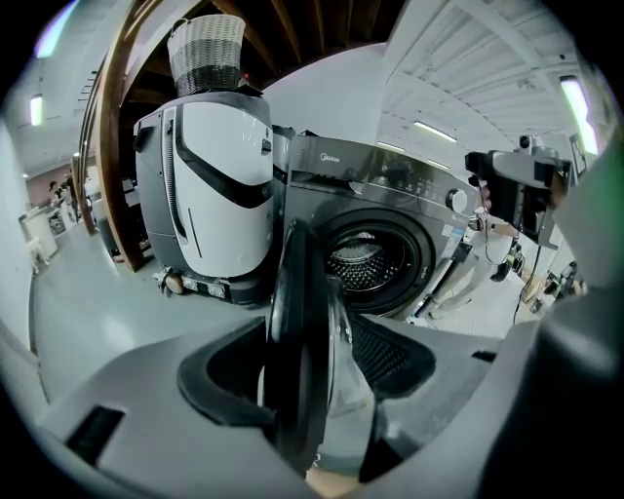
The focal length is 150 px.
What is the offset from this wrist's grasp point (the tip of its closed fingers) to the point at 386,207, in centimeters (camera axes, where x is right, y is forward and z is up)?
(19.7, 25.4, 16.4)

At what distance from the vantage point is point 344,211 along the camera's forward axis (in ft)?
1.284

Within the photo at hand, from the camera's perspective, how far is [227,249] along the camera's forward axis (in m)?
0.626

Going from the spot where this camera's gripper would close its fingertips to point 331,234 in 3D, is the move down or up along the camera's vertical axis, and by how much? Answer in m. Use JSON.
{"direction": "up", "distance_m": 0.094}

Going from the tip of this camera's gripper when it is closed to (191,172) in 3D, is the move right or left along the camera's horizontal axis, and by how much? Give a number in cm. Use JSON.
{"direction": "left", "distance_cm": 46.9}

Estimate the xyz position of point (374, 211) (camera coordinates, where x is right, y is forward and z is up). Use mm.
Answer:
(175, 375, 101)

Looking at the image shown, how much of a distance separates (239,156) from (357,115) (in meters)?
1.650

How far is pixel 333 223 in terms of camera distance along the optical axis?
41.5 centimetres

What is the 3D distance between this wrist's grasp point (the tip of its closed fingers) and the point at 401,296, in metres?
0.548

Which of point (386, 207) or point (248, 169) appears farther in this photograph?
point (248, 169)

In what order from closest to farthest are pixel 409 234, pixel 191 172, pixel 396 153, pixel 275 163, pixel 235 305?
pixel 396 153 → pixel 409 234 → pixel 191 172 → pixel 235 305 → pixel 275 163

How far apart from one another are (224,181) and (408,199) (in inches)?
24.84

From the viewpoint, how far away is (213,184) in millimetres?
485

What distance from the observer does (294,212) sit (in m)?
0.426

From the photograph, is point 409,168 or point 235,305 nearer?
point 409,168

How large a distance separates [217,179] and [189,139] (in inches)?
7.93

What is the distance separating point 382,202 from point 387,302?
15.73 inches

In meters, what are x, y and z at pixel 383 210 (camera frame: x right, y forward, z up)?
(0.199, 0.369, 0.103)

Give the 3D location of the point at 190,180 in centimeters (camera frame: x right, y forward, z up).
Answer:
(-47.2, 45.5, 26.5)

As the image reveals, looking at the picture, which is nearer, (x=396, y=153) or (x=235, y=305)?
(x=396, y=153)

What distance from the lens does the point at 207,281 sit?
739mm

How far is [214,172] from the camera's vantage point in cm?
46.9

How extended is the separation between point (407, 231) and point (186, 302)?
1202mm

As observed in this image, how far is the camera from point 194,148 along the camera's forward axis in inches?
15.93

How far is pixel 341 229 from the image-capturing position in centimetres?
42.0

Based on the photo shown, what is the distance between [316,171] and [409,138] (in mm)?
4491

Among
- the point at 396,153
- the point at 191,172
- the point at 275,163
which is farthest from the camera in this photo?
the point at 275,163
